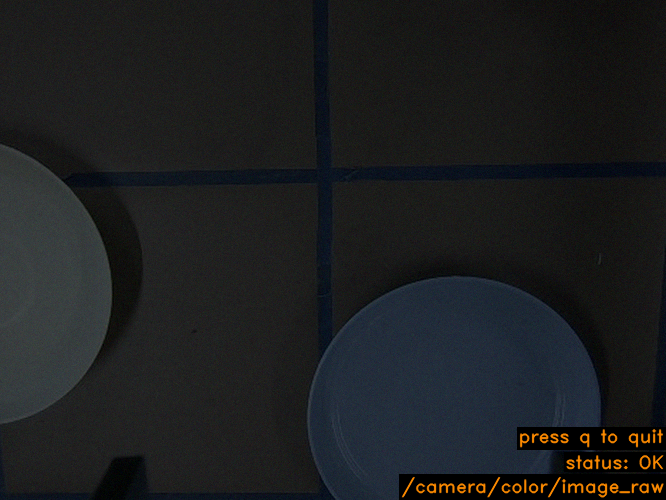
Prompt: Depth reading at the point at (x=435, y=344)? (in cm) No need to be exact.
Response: roughly 48 cm

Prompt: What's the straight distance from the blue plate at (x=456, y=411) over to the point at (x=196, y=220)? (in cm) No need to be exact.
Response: roughly 23 cm

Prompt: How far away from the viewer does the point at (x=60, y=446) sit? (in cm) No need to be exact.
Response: roughly 49 cm

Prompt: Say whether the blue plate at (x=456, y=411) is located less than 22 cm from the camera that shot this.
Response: no

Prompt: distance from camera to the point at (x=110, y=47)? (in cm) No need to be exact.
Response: roughly 44 cm

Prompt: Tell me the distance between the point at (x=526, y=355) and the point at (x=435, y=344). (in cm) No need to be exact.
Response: roughly 6 cm

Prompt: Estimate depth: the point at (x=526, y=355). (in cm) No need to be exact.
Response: roughly 48 cm

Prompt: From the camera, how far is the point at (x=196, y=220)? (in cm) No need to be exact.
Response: roughly 46 cm

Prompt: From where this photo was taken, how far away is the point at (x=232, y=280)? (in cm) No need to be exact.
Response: roughly 47 cm

